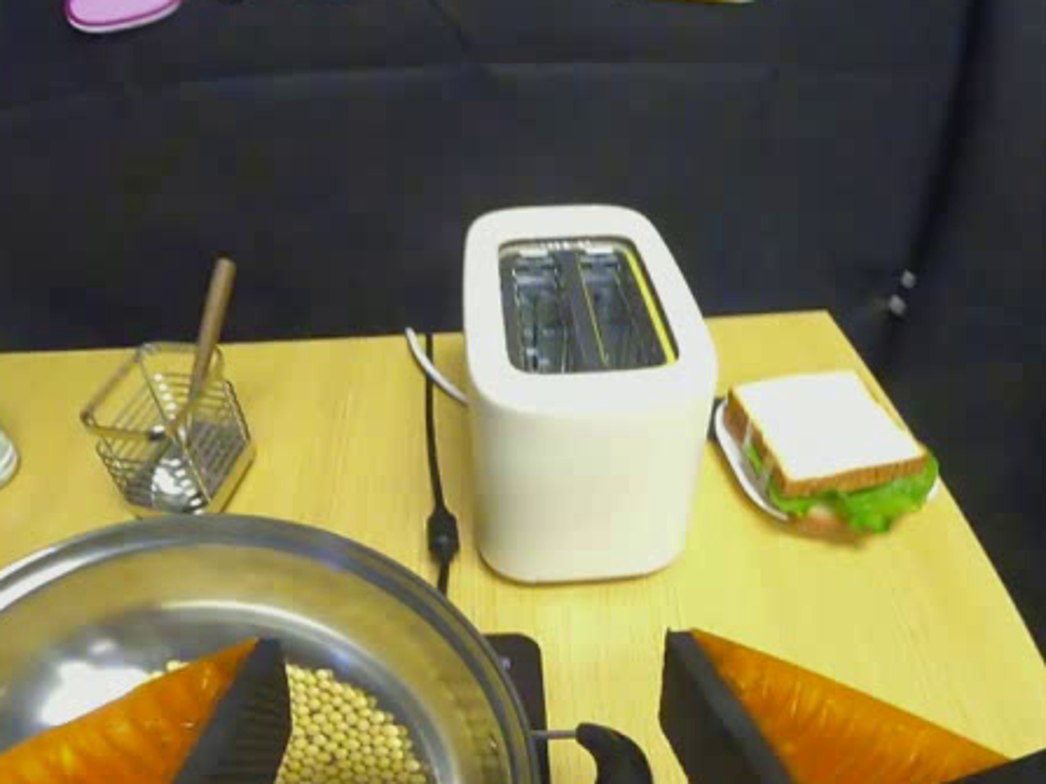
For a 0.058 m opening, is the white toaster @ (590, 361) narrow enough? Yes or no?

no

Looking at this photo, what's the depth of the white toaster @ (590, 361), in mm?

373

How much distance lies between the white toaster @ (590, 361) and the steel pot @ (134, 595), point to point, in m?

0.260

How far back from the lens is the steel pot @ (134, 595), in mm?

311

